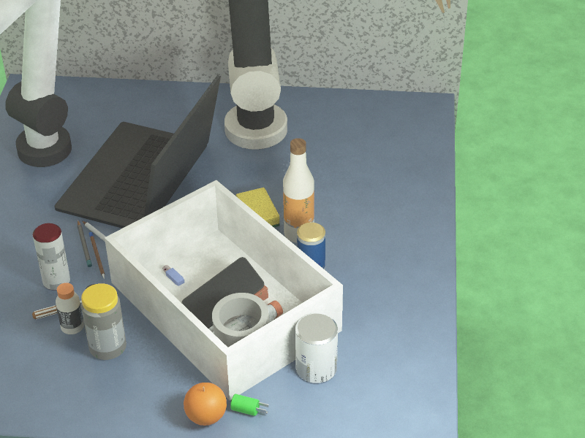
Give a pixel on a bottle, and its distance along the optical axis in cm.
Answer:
(297,191), 234.8 cm

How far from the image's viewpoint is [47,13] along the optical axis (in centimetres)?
244.7

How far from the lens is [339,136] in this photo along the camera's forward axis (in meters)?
2.691

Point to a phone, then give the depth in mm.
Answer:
(222, 287), 2272 mm

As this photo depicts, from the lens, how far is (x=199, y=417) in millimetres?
2062

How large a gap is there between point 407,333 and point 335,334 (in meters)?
0.200

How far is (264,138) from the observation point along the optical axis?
2.640m

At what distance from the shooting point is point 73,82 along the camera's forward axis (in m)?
2.854

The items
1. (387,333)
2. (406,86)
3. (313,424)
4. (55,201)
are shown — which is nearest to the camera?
(313,424)

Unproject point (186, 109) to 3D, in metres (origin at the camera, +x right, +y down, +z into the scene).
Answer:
(-0.242, -0.248, 2.771)

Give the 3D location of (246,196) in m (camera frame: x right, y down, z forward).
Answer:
(-0.094, -0.046, 2.501)

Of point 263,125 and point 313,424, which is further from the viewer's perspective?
point 263,125

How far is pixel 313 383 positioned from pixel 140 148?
0.751 meters

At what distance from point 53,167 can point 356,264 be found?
709 mm

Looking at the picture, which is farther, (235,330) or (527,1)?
(527,1)

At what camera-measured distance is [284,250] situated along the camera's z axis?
2.275 meters

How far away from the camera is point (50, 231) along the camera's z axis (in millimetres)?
2275

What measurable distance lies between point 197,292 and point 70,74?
2.760 feet

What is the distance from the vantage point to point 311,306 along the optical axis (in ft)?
7.056
